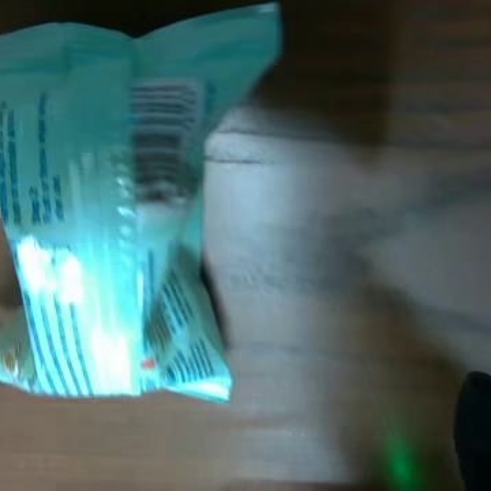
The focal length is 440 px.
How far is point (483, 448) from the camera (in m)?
0.082
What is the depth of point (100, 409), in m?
0.196
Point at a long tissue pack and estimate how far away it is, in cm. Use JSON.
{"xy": [79, 109], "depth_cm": 8.1}
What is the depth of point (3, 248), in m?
0.152
